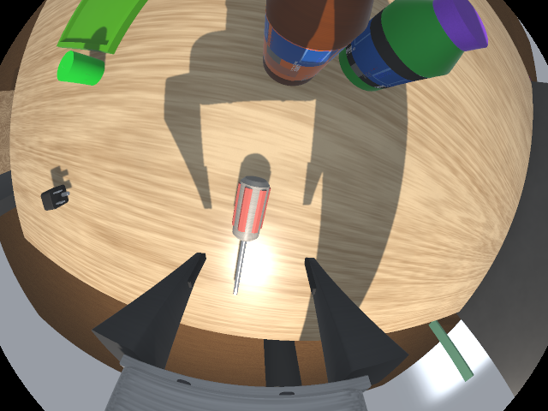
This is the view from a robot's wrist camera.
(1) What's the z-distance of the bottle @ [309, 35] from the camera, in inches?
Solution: 2
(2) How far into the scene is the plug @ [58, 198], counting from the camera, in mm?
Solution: 120
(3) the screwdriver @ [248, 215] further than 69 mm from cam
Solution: Yes
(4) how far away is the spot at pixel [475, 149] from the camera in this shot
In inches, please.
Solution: 6
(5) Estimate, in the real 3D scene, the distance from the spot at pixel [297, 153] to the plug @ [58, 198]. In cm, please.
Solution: 27
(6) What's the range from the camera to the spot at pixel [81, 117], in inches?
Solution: 4
